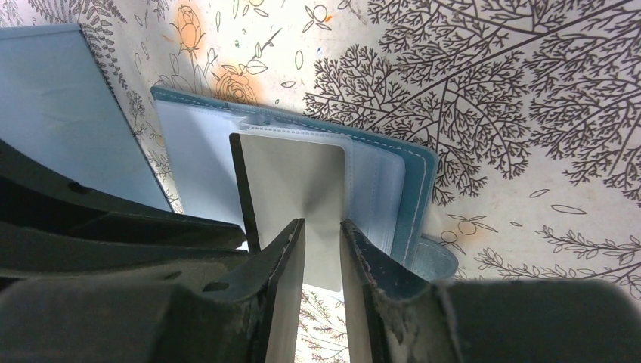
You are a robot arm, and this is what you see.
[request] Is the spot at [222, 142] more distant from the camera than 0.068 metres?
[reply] Yep.
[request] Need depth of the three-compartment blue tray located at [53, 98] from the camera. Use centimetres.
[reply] About 20.0 centimetres.
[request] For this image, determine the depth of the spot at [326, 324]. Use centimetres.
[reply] About 21.2 centimetres.
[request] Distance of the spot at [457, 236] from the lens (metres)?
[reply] About 0.130 metres.
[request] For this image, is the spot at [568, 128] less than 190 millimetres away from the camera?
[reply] Yep.
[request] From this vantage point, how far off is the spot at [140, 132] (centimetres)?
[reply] About 22.6 centimetres.
